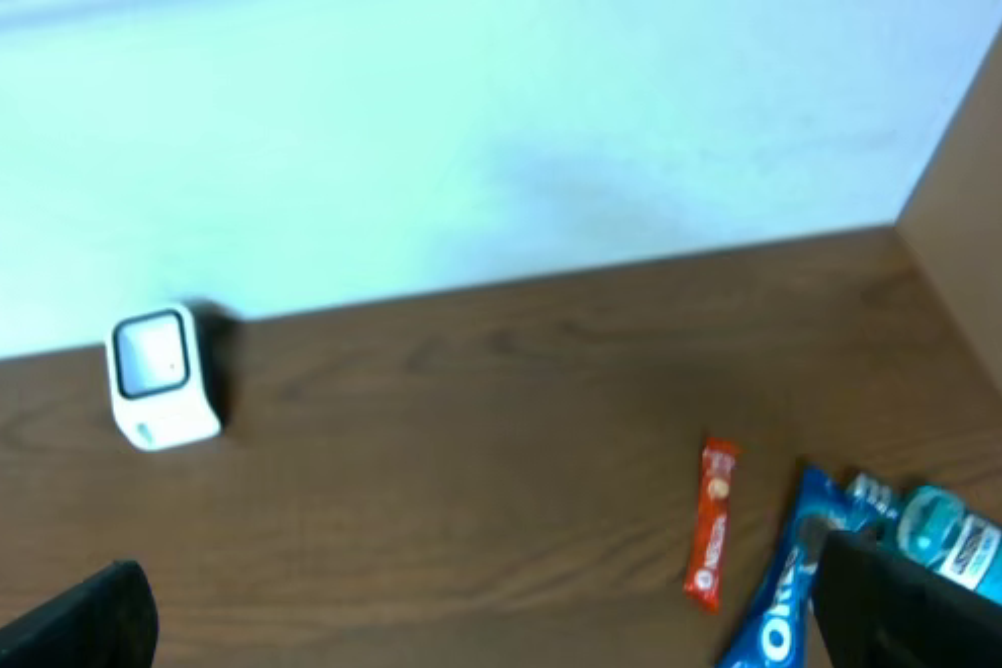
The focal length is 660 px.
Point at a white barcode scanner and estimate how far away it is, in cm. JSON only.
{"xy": [162, 407], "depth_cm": 61.9}
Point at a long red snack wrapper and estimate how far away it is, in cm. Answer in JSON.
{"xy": [721, 452], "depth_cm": 59.7}
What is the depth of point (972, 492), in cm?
56.3
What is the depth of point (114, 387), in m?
0.630
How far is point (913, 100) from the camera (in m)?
0.598
